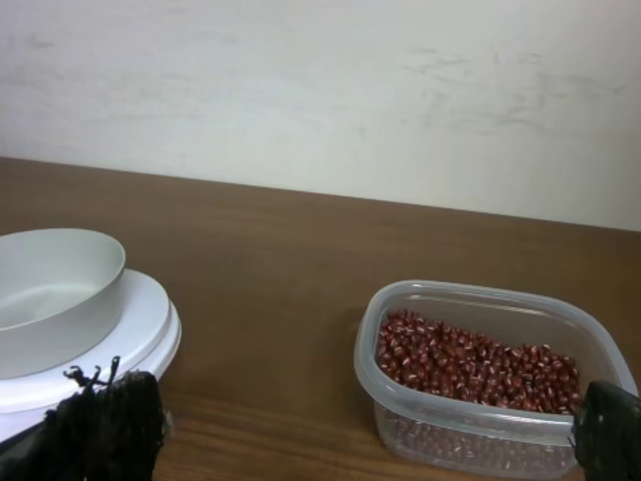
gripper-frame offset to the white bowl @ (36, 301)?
Left 9.9 inches, down 4.0 inches, forward 7.7 inches.
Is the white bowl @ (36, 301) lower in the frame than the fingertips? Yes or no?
No.
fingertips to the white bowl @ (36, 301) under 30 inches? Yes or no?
Yes.
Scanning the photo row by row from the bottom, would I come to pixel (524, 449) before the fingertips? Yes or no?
Yes.
